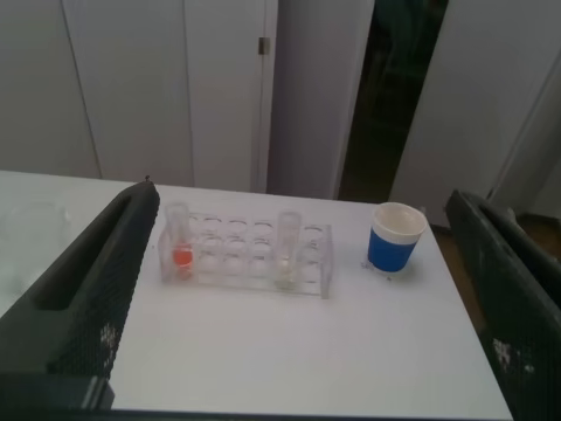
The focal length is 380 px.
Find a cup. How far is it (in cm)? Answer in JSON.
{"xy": [399, 221], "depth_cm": 55.6}
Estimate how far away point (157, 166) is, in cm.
155.7
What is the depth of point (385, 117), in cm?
272.6
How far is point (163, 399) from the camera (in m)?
0.41
